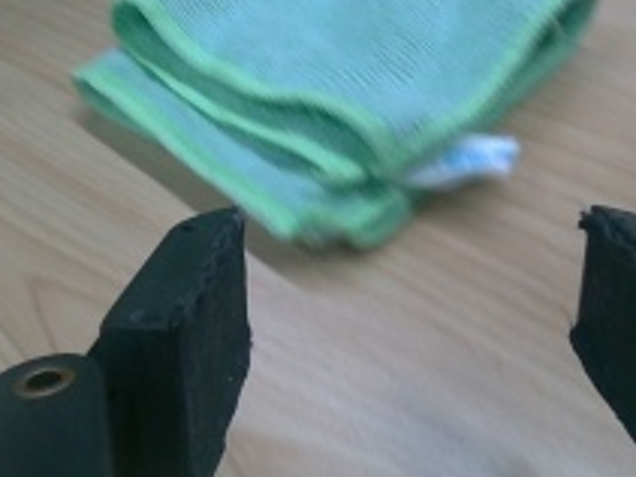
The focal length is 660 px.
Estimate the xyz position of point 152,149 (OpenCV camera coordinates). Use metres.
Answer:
(-0.052, -0.028, 0.210)

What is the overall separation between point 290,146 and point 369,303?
0.158ft

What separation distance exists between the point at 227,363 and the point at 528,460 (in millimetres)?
78

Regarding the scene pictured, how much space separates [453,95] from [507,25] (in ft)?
0.10

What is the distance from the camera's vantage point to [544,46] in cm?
19.7

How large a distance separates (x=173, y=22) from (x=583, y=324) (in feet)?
0.53

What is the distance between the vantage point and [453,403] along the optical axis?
0.467 feet

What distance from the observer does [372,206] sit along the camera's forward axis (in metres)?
0.17

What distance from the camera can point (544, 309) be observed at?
0.15 meters

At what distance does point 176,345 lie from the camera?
6.7 cm

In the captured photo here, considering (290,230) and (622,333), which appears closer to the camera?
(622,333)

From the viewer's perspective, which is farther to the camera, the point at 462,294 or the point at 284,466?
the point at 462,294

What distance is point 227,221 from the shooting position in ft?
0.29

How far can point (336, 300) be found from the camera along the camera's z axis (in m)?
0.16

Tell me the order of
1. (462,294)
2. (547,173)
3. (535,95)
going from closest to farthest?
(462,294) < (547,173) < (535,95)

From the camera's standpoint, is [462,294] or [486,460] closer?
[486,460]

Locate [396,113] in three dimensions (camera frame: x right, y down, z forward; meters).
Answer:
(0.021, -0.033, 0.172)

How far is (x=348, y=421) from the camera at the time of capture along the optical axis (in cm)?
14.3

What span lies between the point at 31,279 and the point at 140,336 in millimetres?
126

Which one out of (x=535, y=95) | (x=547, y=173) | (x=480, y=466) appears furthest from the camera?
(x=535, y=95)

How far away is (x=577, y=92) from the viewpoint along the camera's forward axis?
205 millimetres

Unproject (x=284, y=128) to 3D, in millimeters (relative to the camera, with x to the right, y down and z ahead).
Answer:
(-9, -31, 183)

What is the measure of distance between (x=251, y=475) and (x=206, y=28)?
0.14 meters
